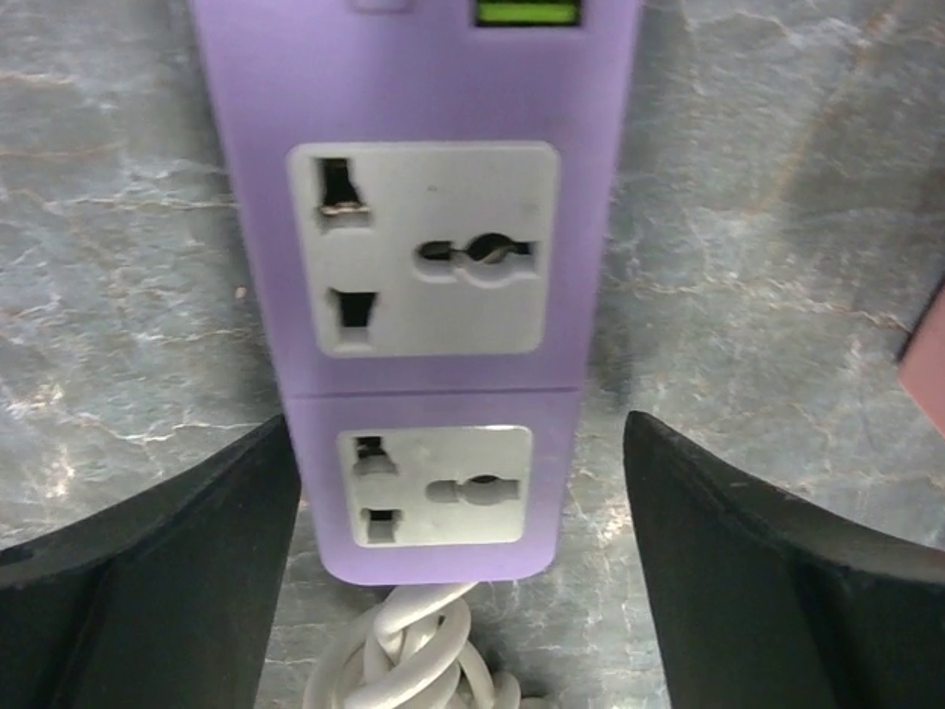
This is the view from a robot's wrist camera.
tool tip to the purple power strip at (344,64): 9.2 cm
